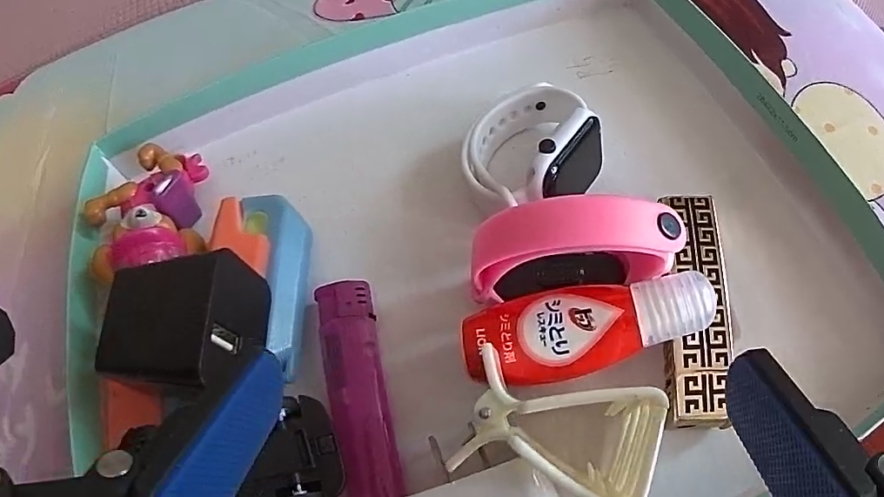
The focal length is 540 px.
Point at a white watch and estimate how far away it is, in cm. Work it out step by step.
Pixel: (565, 166)
Endpoints: (461, 159), (599, 129)
Apparent span = sqrt((599 - 461)^2 + (159 - 129)^2) = 141 px
Real span ≈ 5.0 cm
Depth = focal length * real span / apparent span = 540 * 5.0 / 141 = 19.1 cm
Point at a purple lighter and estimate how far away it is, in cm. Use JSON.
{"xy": [357, 394], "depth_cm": 15.4}
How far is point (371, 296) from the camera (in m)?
0.185
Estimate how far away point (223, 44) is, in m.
0.282
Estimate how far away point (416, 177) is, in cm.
21.3
